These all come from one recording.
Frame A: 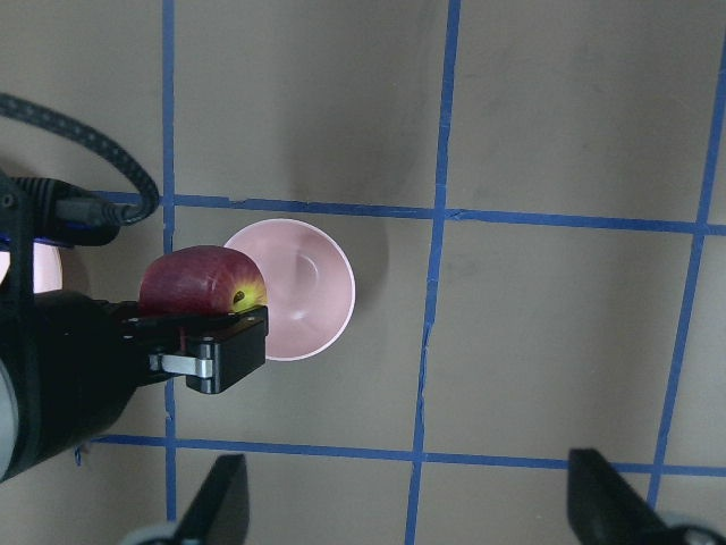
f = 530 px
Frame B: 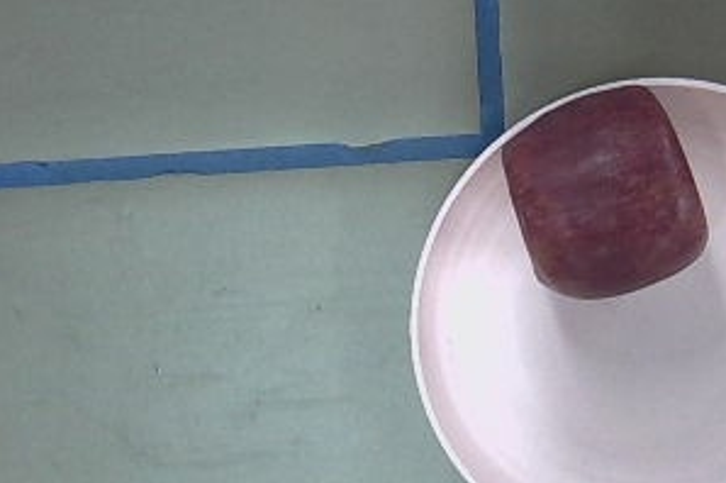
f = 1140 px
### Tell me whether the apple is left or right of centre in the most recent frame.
right

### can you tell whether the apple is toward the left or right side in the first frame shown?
left

